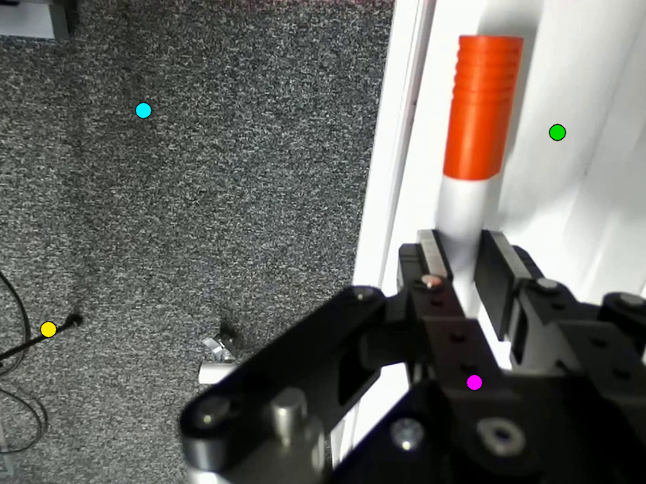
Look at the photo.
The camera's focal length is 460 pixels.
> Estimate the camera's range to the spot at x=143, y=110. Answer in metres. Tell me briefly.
The spot at x=143, y=110 is at a depth of 0.81 m.
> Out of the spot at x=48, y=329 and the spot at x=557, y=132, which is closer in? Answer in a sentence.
Measured from the camera, the closer of the spot at x=48, y=329 and the spot at x=557, y=132 is the spot at x=557, y=132.
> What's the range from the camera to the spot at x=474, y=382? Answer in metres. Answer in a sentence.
The spot at x=474, y=382 lies at roughly 0.08 m from the camera.
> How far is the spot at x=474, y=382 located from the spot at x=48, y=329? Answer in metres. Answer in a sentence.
The segment joining the spot at x=474, y=382 and the spot at x=48, y=329 has a length of 1.11 m.
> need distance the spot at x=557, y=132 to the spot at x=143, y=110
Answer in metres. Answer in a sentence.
The segment joining the spot at x=557, y=132 and the spot at x=143, y=110 has a length of 0.77 m.
